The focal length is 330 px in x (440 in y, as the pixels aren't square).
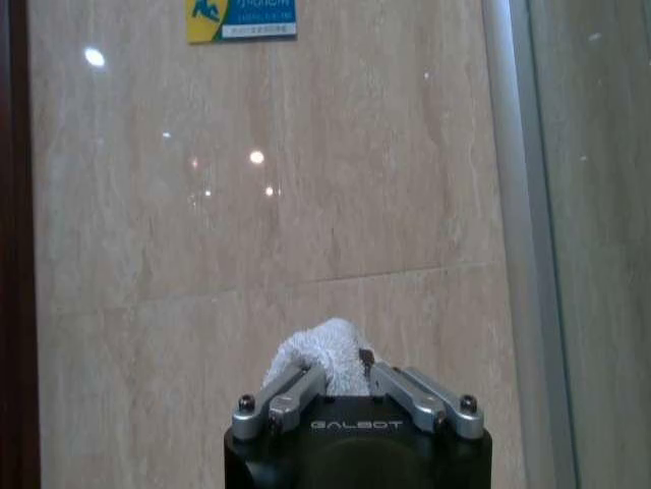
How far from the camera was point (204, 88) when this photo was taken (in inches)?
13.22

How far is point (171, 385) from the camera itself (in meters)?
0.313

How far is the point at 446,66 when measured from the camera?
360 millimetres

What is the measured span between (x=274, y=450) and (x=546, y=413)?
32.4 centimetres

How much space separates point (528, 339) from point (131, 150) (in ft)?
1.402

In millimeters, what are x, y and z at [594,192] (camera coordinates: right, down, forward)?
(250, -41, 309)

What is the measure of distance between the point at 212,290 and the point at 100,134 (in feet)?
0.529

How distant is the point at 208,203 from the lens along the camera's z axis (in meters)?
0.328

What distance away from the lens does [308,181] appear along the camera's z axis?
33.8 cm

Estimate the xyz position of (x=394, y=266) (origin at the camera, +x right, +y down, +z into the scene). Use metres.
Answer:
(0.066, 0.012, 0.338)

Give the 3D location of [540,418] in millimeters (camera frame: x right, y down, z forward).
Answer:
(212, 127, 330)

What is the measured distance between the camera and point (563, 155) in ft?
1.072

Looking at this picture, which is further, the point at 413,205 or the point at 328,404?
the point at 413,205

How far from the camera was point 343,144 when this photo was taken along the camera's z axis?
343 mm

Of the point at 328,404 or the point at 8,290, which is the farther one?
the point at 8,290

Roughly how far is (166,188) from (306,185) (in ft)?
0.456

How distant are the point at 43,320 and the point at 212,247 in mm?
163

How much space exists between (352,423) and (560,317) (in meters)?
0.289

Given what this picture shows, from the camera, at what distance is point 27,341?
0.297m

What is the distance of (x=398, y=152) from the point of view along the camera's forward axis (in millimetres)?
348
